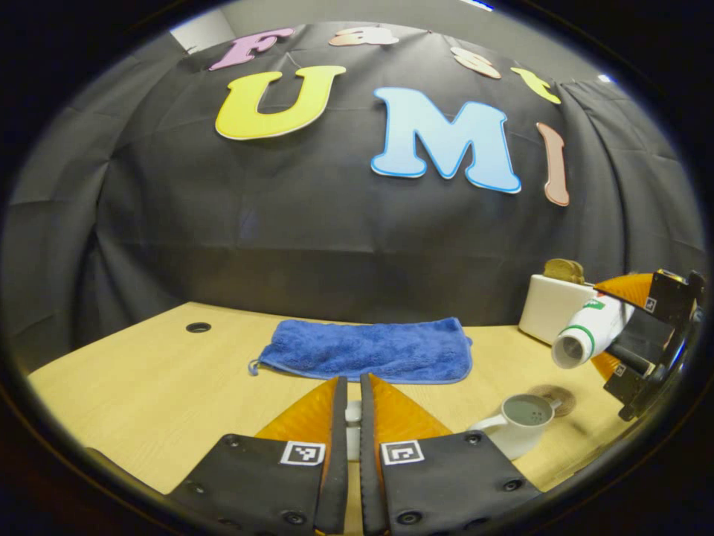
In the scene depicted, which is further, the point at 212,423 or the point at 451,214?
the point at 451,214

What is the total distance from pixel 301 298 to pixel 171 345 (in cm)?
35.3

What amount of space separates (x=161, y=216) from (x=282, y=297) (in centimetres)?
46.9

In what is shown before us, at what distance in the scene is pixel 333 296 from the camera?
60.4 cm

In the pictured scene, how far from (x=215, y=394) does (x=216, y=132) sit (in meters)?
0.695

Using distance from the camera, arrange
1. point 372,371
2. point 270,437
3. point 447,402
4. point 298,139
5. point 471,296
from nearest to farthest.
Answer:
point 270,437, point 447,402, point 372,371, point 298,139, point 471,296

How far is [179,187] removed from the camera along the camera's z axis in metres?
0.499

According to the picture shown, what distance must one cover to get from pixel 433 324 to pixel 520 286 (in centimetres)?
33.3

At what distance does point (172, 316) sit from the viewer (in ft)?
1.612

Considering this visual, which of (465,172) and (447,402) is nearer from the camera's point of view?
(447,402)

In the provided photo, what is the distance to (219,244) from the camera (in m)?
0.557

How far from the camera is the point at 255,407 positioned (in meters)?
0.237

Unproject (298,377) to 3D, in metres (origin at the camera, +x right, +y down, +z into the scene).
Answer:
(-0.092, 0.195, 0.334)

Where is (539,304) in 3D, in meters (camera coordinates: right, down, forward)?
(0.491, 0.106, 0.501)

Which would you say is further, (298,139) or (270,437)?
(298,139)

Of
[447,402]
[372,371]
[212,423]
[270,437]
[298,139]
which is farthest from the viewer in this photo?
[298,139]

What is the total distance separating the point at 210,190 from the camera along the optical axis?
0.518m

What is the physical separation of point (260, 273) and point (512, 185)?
28.84 inches

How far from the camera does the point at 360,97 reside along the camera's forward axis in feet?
1.682

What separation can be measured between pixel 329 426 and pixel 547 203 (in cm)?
82.5

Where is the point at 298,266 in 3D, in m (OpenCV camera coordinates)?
(-0.144, -0.005, 0.583)

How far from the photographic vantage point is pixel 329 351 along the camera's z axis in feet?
1.225

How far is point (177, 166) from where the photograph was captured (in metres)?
0.478
